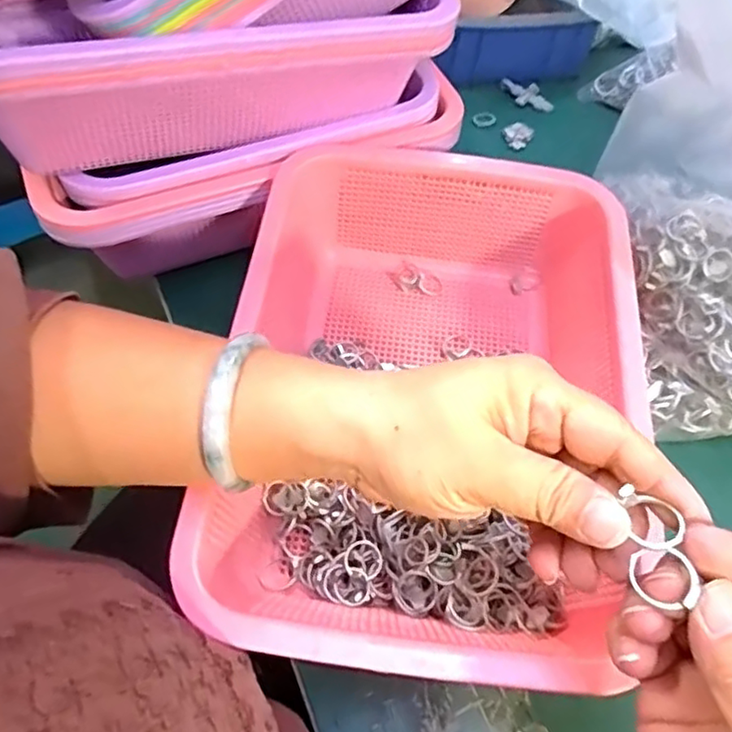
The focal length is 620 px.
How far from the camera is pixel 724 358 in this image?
0.366m

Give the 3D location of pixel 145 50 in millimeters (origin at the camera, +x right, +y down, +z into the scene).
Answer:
(-110, -158, 305)

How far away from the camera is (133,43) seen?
0.305 metres

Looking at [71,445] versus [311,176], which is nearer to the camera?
[71,445]

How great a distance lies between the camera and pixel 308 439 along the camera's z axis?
232mm

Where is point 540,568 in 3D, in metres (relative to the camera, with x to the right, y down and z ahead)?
(0.064, 0.075, 0.232)

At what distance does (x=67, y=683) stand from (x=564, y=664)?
191 millimetres

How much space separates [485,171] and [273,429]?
253 millimetres

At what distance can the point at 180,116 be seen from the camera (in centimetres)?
35.8

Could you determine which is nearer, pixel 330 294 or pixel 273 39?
pixel 273 39

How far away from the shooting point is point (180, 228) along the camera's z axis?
404 millimetres

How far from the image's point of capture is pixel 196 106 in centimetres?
35.4

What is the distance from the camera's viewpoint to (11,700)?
0.587 feet

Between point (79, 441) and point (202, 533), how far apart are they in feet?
0.237

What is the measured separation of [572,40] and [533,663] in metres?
0.557

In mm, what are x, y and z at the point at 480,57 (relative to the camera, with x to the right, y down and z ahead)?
(108, -293, 580)

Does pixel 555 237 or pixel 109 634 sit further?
pixel 555 237

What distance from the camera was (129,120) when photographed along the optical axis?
1.128 feet

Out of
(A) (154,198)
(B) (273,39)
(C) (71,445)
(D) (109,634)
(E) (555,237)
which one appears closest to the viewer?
(D) (109,634)

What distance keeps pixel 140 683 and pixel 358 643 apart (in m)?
0.093

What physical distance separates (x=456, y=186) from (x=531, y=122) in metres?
0.228

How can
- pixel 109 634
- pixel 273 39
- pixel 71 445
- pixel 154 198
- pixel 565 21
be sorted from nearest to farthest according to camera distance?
1. pixel 109 634
2. pixel 71 445
3. pixel 273 39
4. pixel 154 198
5. pixel 565 21

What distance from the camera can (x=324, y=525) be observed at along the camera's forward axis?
35.5cm
